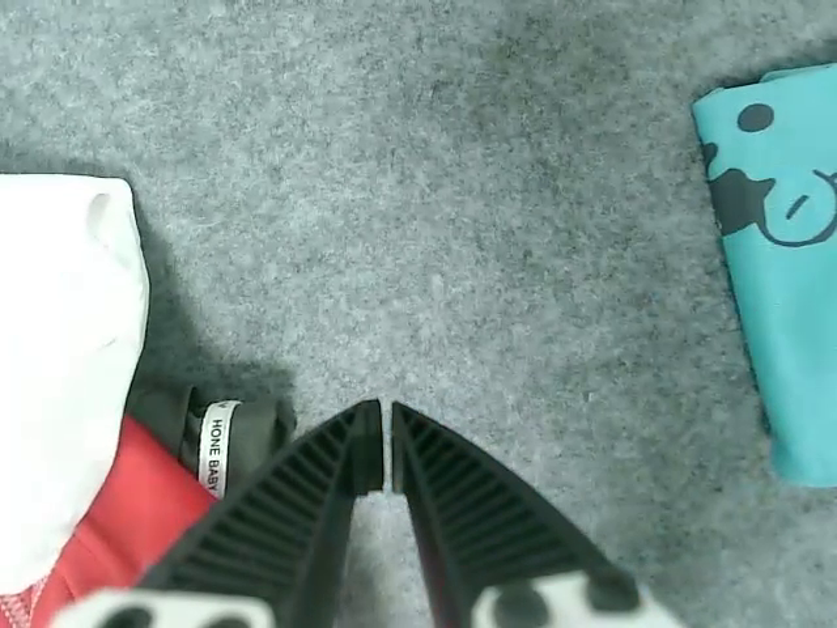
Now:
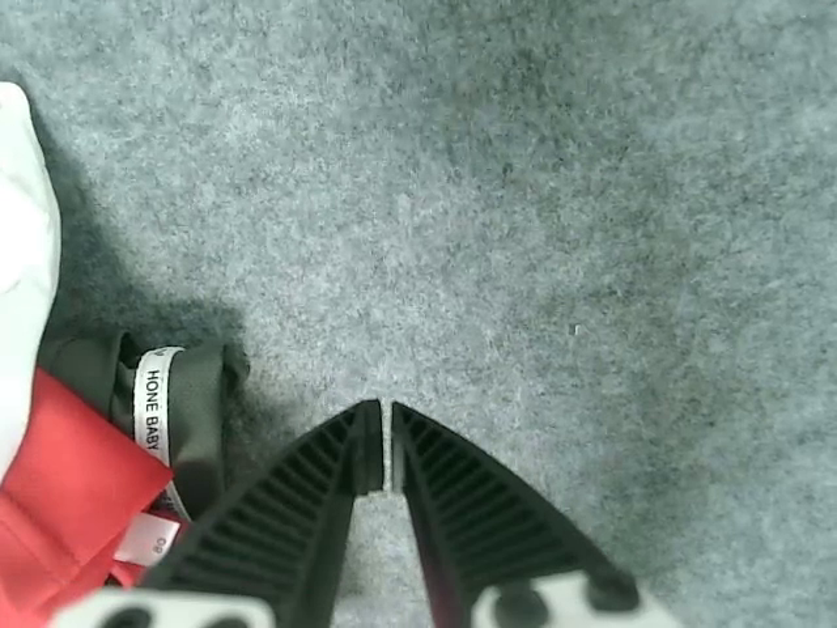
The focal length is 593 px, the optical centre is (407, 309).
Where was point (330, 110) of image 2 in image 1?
[378, 204]
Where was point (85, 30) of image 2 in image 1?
[184, 140]
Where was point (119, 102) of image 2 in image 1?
[205, 196]
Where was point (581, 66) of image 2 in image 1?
[589, 172]
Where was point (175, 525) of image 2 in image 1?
hidden
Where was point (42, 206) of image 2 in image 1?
[137, 278]
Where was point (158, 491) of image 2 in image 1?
hidden
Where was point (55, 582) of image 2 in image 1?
hidden
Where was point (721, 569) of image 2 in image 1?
out of view
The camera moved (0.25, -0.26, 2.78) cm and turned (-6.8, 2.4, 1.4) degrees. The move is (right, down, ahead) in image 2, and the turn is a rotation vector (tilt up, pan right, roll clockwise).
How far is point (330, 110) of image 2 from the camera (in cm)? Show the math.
Match in image 1: (378, 204)
Lens distortion: small
With the camera's turn undone = (378, 204) rotated by (6.8, -2.4, -1.4) degrees = (348, 130)
Shift in y = 130 − 110 = 20 px
Pixels from centre = 130 − 309 = -179 px
Depth = (focal length × move down − pixels from centre × move ahead) ÷ shift = (593 × (-0.26) − (-179) × 2.78) ÷ 20 = (-154.18 − (-497.62)) ÷ 20 = 343.44 ÷ 20 = 17.2 cm
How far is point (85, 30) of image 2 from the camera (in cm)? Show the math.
Match in image 1: (184, 140)
Lens distortion: small
With the camera's turn undone = (184, 140) rotated by (6.8, -2.4, -1.4) degrees = (140, 63)
Shift in x = 140 − 85 = 55 px
Pixels from centre = 140 − 407 = -267 px
Depth = (focal length × move right − pixels from centre × move ahead) ÷ shift = (593 × 0.25 − (-267) × 2.78) ÷ 55 = (148.25 − (-742.26)) ÷ 55 = 890.51 ÷ 55 = 16.2 cm
